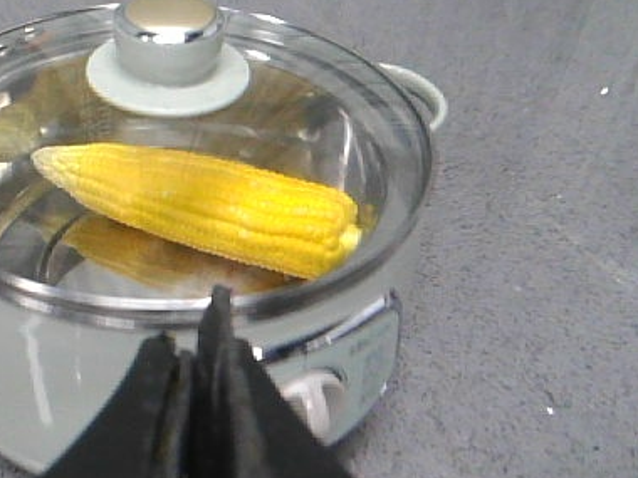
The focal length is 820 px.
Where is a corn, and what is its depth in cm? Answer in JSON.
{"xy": [242, 212], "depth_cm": 37.1}
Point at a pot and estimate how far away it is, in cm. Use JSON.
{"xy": [32, 294], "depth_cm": 29.5}
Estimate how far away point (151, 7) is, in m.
0.333
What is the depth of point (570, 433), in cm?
41.6
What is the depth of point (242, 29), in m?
0.450
